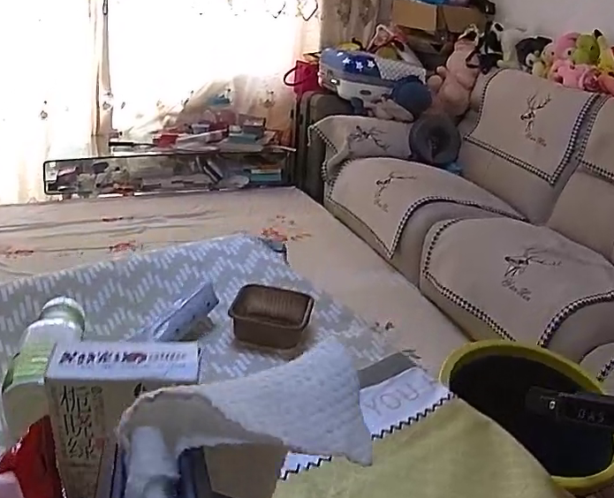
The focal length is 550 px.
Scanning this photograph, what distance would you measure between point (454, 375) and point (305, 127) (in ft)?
7.61

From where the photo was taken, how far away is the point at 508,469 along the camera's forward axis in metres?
0.37

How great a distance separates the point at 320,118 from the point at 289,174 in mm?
373

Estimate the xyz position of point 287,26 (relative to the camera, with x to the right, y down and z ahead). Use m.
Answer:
(-0.041, -1.253, 2.918)

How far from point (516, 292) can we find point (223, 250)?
1.03 metres

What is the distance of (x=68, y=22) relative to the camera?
96.22 inches

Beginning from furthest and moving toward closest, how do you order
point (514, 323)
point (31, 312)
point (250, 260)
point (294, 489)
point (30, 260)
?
point (30, 260), point (514, 323), point (250, 260), point (31, 312), point (294, 489)

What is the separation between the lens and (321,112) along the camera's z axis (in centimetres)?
260.4

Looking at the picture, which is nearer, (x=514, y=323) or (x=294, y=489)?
(x=294, y=489)

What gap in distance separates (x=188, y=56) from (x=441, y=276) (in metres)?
1.86

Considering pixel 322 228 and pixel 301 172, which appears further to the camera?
pixel 301 172

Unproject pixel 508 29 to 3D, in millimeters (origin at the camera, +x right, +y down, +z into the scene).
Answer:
(1045, -1068, 2391)

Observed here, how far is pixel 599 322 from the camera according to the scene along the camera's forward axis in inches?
47.78

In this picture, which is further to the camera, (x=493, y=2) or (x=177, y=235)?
(x=493, y=2)

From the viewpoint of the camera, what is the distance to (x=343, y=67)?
2485mm

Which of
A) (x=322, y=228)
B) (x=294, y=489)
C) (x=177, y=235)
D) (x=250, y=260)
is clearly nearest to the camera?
(x=294, y=489)

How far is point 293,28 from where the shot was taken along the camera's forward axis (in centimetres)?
293.8

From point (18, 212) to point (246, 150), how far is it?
1178mm

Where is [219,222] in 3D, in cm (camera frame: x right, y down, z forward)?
(-36.0, -11.2, 224.4)

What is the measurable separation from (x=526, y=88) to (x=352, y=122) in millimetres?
811

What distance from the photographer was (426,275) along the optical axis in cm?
173.9

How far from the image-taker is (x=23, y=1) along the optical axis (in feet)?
7.55

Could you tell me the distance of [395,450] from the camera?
0.37 metres
